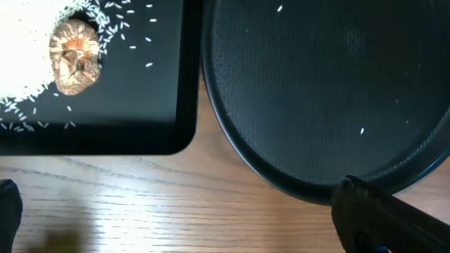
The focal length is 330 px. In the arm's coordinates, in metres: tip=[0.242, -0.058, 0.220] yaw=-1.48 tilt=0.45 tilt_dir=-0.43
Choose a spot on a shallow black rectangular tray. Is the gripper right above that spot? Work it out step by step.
Shallow black rectangular tray: at (135, 112)
Spot straight below the gripper: (121, 96)
Error right in the picture ≈ 0.014 m
Error up in the picture ≈ -0.015 m
Picture right, in the arm's axes = (cos(yaw), sin(yaw)) = (cos(-1.48), sin(-1.48)) = (0.091, -0.996)
Picture up, in the arm's axes = (-sin(yaw), cos(yaw)) = (0.996, 0.091)
Move = error right × picture right + error up × picture up = 0.014 × (0.091, -0.996) + (-0.015) × (0.996, 0.091) = (-0.014, -0.015) m
New position = tip + move = (0.242, -0.058) + (-0.014, -0.015) = (0.228, -0.073) m
Distance to move = √((-0.014)² + (-0.015)²) = 0.021 m
Lined up (within 0.02 m)? 0.021 ≥ 0.02, so no
